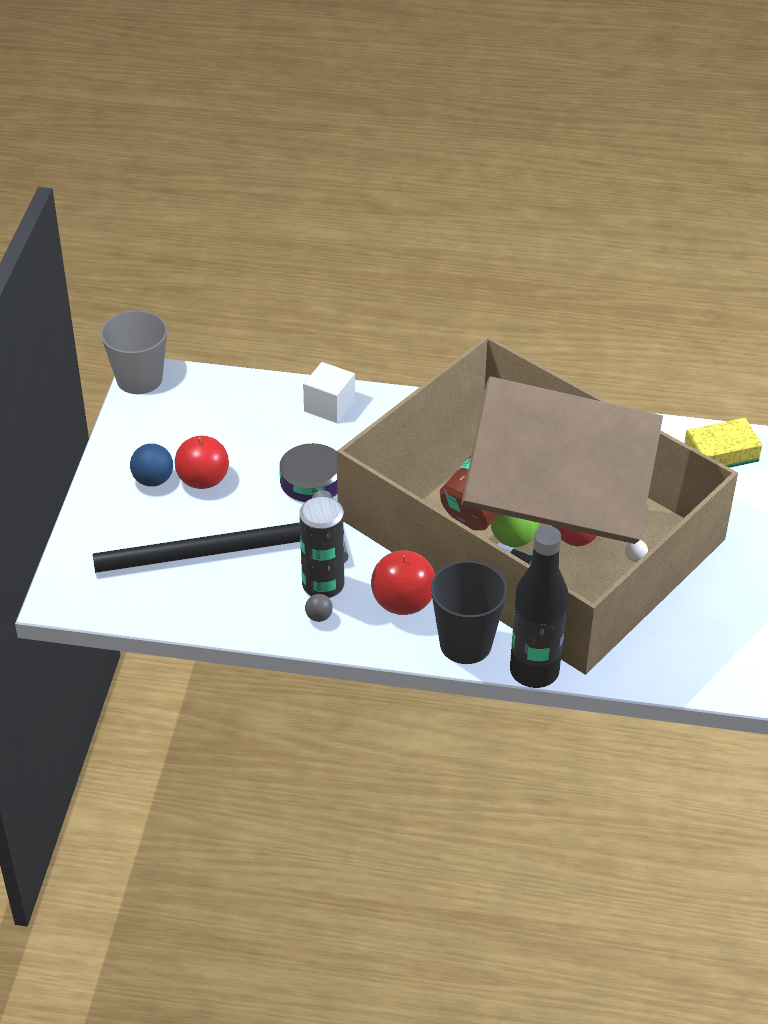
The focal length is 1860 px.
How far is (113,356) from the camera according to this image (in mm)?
2536

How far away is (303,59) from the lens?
447.0 centimetres

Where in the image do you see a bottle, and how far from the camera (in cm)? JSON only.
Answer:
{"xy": [540, 614], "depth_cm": 212.9}

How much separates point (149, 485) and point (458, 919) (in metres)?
0.846

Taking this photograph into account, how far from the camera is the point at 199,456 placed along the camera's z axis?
2.412 metres

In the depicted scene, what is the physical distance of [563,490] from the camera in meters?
2.256

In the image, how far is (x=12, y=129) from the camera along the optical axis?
4.255 metres

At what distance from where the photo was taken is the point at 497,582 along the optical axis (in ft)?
7.288

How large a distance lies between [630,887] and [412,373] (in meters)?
1.228

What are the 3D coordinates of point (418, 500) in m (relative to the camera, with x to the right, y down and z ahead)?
(0.042, -0.014, 2.274)

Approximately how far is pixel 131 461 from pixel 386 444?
0.334 m

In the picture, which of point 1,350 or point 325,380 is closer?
point 1,350

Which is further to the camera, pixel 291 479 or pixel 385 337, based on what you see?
pixel 385 337

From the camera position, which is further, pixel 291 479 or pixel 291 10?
pixel 291 10

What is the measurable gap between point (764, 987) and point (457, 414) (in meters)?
0.960

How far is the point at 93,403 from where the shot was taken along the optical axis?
3600 mm

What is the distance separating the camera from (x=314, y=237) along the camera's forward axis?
397.6 cm

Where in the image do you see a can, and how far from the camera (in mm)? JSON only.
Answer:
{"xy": [322, 546], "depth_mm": 2249}

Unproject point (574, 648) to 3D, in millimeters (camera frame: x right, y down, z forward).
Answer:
(227, 163, 2222)
